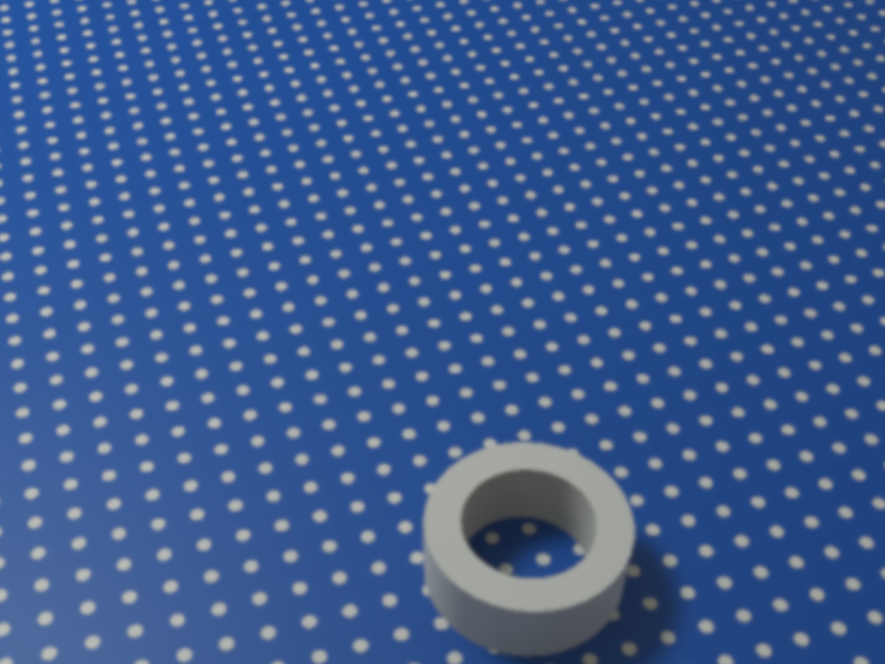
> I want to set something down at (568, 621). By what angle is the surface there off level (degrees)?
90
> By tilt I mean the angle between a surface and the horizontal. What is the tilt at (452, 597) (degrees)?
89
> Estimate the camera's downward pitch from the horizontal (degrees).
44
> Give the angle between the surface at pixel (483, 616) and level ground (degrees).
90
